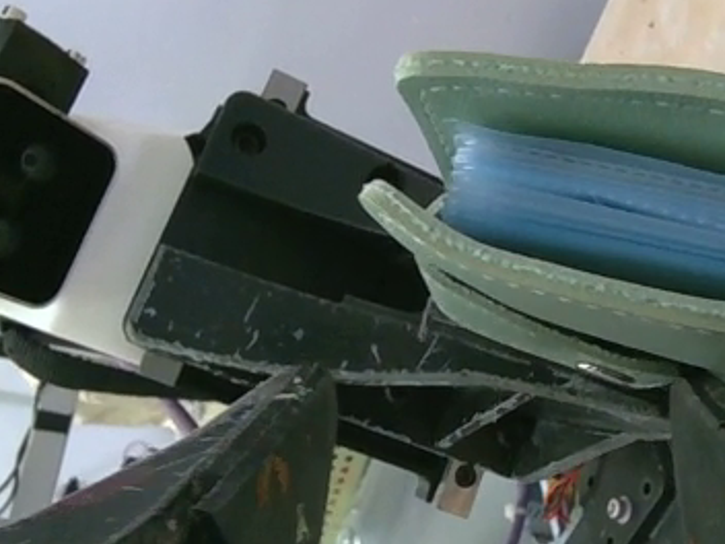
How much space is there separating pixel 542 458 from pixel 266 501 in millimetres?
108

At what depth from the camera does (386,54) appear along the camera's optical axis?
0.697 metres

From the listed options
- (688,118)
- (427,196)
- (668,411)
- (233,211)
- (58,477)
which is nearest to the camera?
(688,118)

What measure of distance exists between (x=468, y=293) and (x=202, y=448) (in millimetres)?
43

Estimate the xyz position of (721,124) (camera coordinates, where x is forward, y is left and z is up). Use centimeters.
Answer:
(10.2, -4.3, 1.8)

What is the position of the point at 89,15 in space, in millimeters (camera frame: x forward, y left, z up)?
(680, 192, 185)

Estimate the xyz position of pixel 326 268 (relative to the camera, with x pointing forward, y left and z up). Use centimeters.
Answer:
(21.0, 0.7, 0.1)

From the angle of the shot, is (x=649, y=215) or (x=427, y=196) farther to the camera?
(x=427, y=196)

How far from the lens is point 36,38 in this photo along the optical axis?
21.2cm

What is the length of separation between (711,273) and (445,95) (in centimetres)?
3.9

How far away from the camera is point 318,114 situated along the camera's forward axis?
2.389 ft

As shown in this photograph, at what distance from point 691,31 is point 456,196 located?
1.415ft

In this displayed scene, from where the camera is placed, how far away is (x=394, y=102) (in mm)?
722

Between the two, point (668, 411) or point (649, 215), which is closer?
point (649, 215)

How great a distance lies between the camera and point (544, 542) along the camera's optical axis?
0.511 m

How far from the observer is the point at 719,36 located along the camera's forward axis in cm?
45.2

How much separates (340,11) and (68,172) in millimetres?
495

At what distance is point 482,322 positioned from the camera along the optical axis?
0.137m

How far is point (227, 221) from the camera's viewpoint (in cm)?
21.0

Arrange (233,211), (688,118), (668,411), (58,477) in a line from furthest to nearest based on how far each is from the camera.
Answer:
(58,477)
(233,211)
(668,411)
(688,118)

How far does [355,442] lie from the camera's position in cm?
21.9

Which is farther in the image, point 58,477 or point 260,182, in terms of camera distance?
point 58,477

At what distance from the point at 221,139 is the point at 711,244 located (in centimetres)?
12.9
